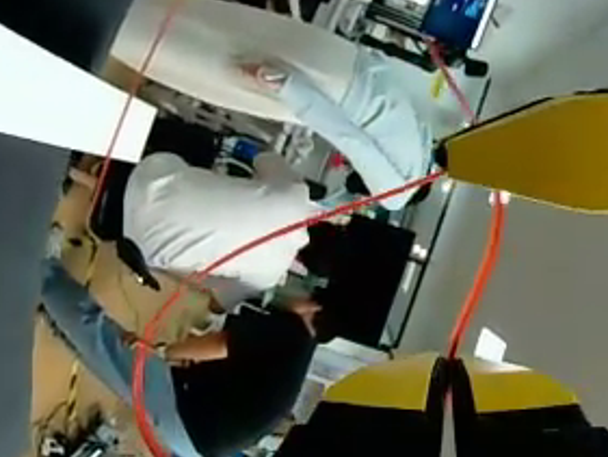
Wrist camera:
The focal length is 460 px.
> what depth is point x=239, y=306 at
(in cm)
168.9 cm
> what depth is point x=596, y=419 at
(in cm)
188.4 cm
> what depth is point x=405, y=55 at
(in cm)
322.1 cm
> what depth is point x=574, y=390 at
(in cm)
217.6 cm
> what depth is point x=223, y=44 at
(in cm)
111.0 cm
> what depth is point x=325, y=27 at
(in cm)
188.7 cm
